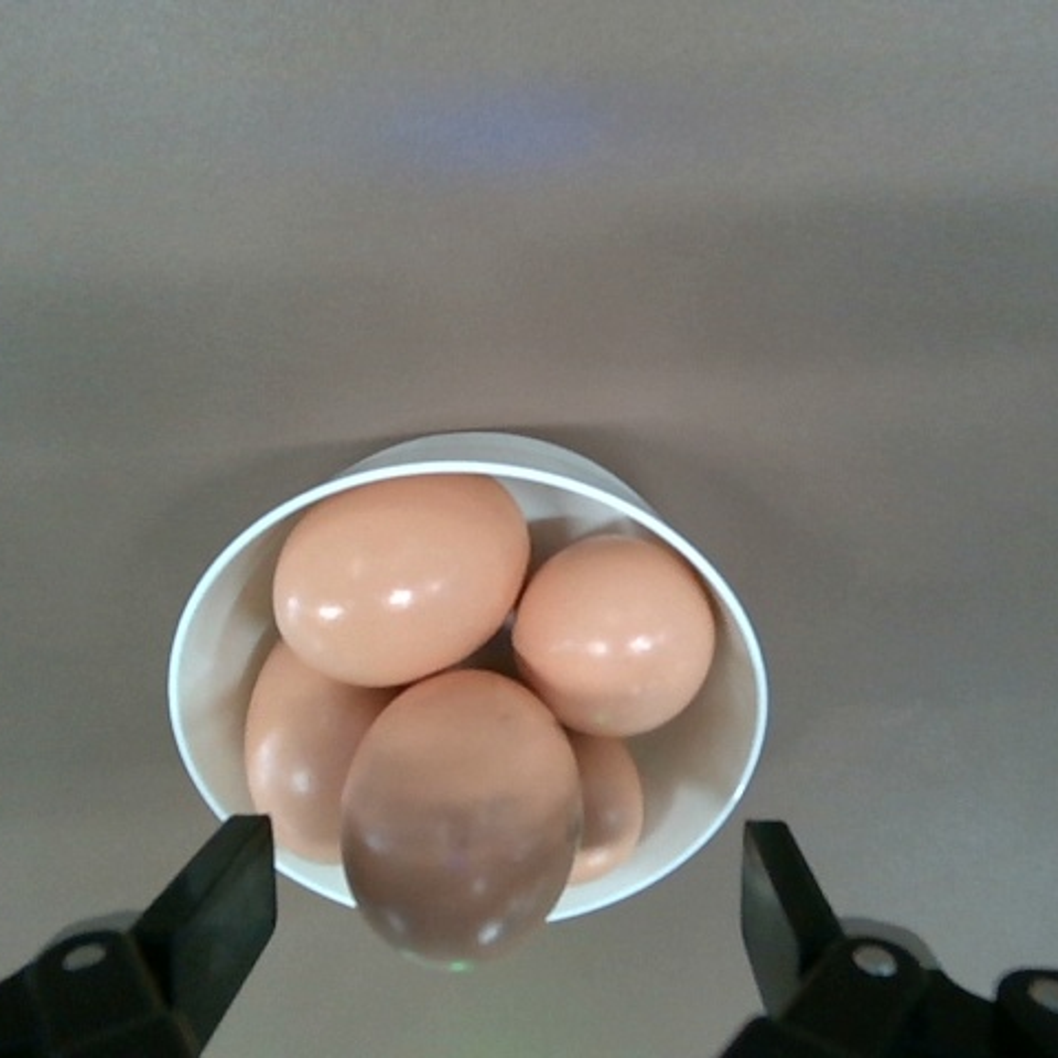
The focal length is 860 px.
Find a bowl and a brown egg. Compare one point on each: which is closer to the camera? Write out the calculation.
Bowl: at (695, 761), depth: about 19.1 cm
Brown egg: at (397, 578), depth: about 15.4 cm
Compare the depths: 15.4 < 19.1
Answer: brown egg
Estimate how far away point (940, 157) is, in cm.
16.7
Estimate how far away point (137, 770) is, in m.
0.234
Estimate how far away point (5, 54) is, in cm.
15.4
